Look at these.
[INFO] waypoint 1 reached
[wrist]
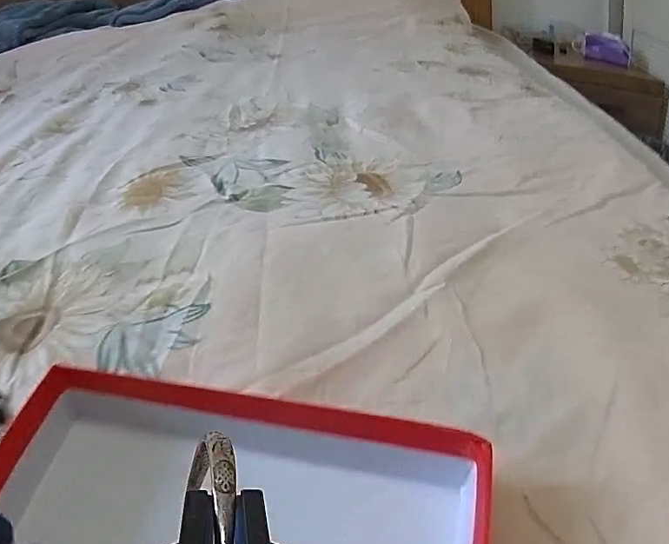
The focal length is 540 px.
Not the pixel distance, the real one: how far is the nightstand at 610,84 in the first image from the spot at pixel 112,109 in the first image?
52.6 inches.
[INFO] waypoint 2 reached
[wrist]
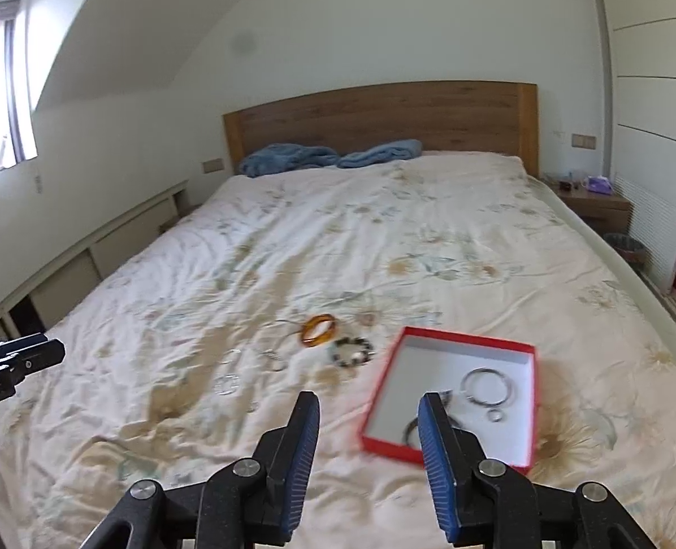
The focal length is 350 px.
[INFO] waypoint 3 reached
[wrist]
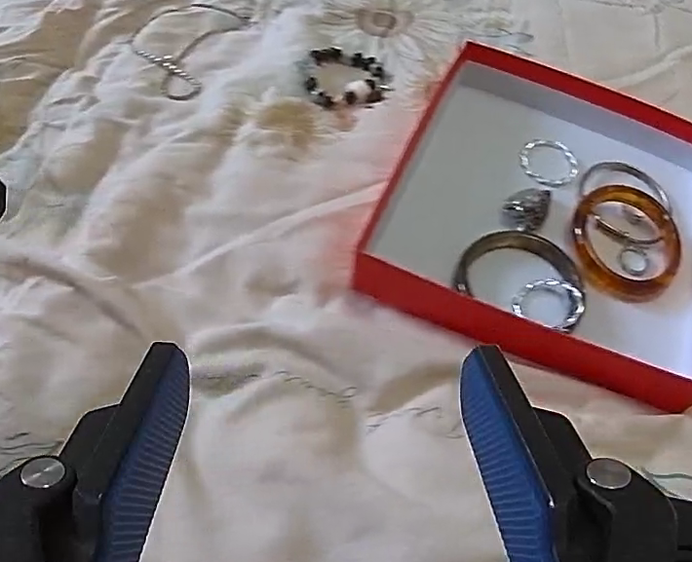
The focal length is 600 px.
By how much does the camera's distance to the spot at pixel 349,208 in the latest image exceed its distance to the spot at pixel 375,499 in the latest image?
4.5 inches.
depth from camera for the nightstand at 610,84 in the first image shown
53.4 inches.
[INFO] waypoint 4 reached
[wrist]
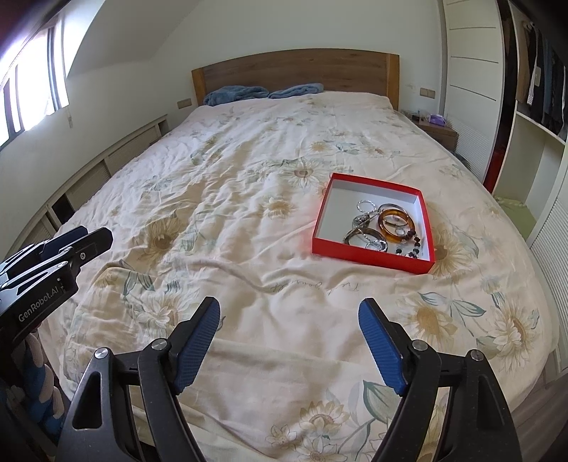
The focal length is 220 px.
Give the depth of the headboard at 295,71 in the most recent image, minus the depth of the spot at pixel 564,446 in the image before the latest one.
52.8 inches.
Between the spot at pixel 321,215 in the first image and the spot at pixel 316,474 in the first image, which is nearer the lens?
The spot at pixel 316,474 in the first image.
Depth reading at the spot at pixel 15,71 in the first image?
45.1 inches.
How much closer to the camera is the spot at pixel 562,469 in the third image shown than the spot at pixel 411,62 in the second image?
62.2 inches.
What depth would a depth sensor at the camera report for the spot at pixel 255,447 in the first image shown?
9.1 inches.
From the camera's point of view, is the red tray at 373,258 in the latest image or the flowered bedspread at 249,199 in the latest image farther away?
The flowered bedspread.
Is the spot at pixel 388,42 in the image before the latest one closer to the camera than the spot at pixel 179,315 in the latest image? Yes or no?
No.
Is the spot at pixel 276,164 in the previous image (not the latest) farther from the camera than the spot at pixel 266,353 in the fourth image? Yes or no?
Yes.
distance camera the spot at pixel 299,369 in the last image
8.6 inches.
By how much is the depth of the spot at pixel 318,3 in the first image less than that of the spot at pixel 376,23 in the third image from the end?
16.1 inches.
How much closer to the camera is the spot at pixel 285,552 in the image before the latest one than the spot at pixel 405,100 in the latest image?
49.9 inches.
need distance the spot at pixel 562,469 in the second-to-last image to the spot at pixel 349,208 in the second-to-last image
11.4 inches.
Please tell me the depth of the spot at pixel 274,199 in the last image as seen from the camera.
18.7 inches.
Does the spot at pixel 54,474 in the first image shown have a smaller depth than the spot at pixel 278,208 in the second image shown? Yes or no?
Yes.
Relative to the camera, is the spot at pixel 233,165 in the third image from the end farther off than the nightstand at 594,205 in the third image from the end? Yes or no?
Yes.
